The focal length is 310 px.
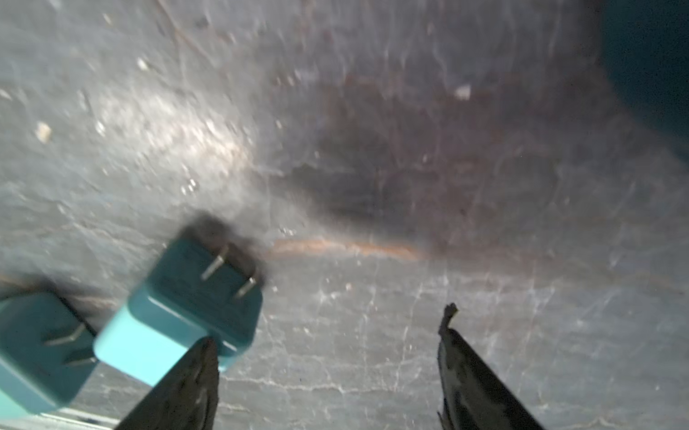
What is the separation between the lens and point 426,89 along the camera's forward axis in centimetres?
9.0

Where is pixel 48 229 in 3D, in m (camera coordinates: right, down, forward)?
(-0.111, 0.005, 0.107)

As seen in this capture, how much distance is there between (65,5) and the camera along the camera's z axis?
73 mm

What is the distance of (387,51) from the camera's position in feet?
0.28

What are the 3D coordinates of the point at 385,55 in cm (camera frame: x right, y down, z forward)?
(1.1, -4.2, 8.5)

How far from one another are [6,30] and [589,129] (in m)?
0.17

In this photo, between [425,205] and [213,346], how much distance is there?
0.08 meters

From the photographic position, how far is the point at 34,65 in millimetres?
80

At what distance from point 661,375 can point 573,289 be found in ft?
0.26

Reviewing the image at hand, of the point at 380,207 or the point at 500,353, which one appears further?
the point at 500,353

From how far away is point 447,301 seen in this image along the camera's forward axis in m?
0.13

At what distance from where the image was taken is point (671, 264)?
0.13m

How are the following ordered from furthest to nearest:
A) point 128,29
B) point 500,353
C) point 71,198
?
1. point 500,353
2. point 71,198
3. point 128,29

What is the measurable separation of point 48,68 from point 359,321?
136mm

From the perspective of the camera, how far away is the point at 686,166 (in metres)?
0.11

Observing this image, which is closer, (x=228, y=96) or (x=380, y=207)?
(x=228, y=96)

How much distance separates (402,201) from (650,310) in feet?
0.39

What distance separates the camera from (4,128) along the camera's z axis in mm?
88

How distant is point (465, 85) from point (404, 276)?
0.226 ft

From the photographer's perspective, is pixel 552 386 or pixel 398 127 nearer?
pixel 398 127

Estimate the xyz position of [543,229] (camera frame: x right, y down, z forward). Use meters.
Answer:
(0.072, 0.004, 0.116)

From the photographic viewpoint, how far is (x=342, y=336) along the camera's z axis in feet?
0.47

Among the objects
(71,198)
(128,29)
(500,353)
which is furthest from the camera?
(500,353)
